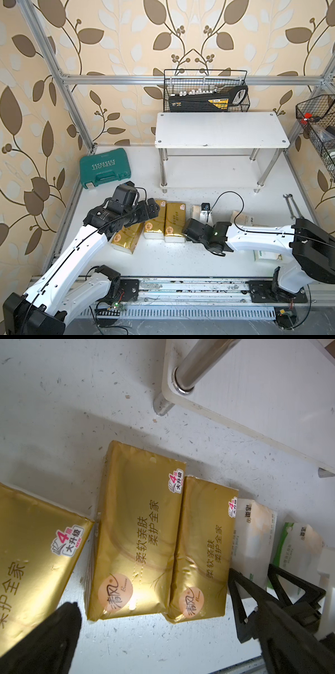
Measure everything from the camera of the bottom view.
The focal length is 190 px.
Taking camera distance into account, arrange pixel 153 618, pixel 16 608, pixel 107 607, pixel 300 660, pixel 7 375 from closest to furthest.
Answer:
pixel 300 660, pixel 16 608, pixel 107 607, pixel 7 375, pixel 153 618

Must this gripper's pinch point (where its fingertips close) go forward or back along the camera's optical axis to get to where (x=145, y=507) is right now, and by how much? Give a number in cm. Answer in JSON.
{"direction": "forward", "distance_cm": 8.7}

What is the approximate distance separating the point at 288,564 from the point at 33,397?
46.3 cm

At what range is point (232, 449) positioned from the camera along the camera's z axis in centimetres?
33.7

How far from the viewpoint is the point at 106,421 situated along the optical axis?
237mm

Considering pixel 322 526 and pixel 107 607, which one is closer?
pixel 107 607

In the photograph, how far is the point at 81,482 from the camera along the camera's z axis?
0.223 meters

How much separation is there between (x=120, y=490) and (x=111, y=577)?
0.244ft

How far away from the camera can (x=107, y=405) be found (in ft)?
0.779

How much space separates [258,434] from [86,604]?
294 millimetres

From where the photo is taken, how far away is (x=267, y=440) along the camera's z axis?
0.289 meters

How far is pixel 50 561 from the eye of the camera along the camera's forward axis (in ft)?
0.482

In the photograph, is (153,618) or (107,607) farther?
(153,618)

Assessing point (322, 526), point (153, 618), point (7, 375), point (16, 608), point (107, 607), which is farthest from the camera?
point (322, 526)

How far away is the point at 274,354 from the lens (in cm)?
27.9

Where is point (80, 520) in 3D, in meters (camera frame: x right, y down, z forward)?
(-0.074, 0.012, 0.159)

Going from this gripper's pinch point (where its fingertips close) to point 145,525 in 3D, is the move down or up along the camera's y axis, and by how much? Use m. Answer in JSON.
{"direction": "up", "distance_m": 0.034}

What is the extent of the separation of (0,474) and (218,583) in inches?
10.19

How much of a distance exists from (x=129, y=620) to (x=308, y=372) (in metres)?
0.475

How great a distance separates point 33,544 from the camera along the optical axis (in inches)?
5.58

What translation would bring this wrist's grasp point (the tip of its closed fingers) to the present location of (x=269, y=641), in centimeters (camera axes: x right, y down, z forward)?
(4.8, 1.0, -0.7)

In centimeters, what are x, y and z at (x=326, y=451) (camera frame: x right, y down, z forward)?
(30.7, -10.0, 35.9)

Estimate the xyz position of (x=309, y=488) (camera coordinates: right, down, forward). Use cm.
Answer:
(34.6, -4.0, 45.4)

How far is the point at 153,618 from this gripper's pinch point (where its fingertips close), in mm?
199

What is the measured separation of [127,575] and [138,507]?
0.059 metres

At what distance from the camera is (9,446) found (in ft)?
0.633

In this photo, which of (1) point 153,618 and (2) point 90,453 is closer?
(2) point 90,453
